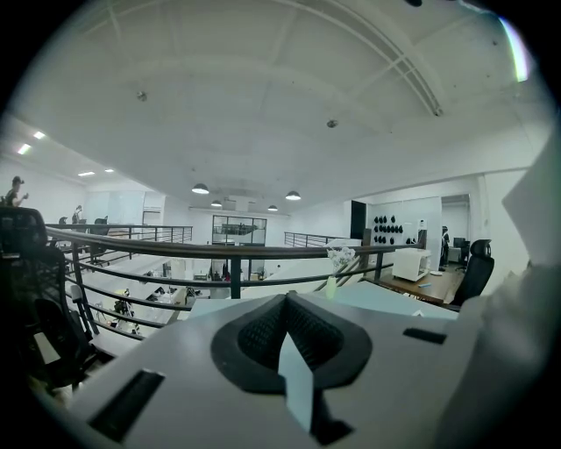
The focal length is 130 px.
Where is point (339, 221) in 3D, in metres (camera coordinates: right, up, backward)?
(2.009, 0.172, -4.421)

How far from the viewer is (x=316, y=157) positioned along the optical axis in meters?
3.572

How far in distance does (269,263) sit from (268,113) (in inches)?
255.02

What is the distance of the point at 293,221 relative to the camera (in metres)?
7.144

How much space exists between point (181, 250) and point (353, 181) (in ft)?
12.208

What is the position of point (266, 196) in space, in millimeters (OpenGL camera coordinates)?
(-813, 1475, -6489)

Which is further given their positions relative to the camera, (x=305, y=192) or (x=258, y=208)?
(x=258, y=208)

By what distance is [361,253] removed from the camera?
1063 millimetres

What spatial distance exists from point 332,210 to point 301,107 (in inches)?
139.02

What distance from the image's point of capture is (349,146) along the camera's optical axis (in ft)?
9.706

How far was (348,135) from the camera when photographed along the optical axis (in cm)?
257.2

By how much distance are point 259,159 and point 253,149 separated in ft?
1.476

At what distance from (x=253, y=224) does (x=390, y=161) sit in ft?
20.499

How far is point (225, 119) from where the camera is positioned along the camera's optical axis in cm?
228.3

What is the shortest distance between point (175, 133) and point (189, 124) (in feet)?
1.690

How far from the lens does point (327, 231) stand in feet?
16.076

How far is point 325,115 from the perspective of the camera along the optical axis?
7.043 ft

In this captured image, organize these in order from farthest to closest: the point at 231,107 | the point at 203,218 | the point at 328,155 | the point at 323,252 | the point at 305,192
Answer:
1. the point at 203,218
2. the point at 305,192
3. the point at 328,155
4. the point at 231,107
5. the point at 323,252

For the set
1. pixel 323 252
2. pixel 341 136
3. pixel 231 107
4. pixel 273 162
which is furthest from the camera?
pixel 273 162

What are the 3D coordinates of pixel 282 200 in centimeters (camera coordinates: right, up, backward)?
(2.0, 133.6, -671.1)

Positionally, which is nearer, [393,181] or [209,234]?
[393,181]

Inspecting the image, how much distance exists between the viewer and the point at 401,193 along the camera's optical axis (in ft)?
10.452

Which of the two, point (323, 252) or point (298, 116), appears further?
point (298, 116)
